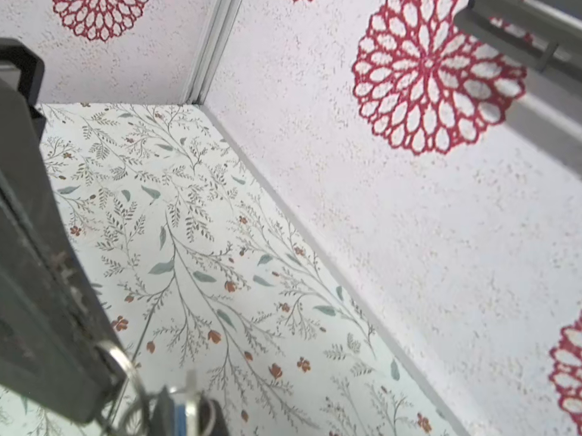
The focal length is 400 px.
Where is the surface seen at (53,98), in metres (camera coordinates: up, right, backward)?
(0.204, -0.428, -0.638)

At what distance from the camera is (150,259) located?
18.45 inches

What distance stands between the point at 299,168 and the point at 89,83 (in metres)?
0.411

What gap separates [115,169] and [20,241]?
0.511 metres

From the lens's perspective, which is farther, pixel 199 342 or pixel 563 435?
pixel 563 435

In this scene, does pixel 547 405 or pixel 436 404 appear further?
pixel 436 404

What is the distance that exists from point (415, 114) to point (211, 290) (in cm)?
33.5

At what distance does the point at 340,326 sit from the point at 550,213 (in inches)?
9.79

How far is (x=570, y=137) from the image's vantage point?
18.58 inches

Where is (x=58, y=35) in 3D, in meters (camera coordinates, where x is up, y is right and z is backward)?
(0.284, -0.381, -0.577)

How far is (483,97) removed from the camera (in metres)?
0.514

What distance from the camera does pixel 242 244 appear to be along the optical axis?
569 millimetres

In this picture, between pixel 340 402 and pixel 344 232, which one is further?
pixel 344 232

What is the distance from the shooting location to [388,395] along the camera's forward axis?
51.7cm

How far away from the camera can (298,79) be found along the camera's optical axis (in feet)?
2.213

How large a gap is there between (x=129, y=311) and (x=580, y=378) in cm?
46.5

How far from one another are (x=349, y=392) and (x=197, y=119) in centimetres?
50.6

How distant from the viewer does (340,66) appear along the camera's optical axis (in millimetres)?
622

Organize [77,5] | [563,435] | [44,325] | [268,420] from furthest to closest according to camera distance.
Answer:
[77,5] → [563,435] → [268,420] → [44,325]

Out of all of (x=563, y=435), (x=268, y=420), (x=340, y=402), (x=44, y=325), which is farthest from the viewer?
(x=563, y=435)

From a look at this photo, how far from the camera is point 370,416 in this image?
0.481 metres

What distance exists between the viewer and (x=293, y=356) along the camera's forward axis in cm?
48.3

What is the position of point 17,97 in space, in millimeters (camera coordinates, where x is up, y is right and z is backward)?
(30, -73, -92)
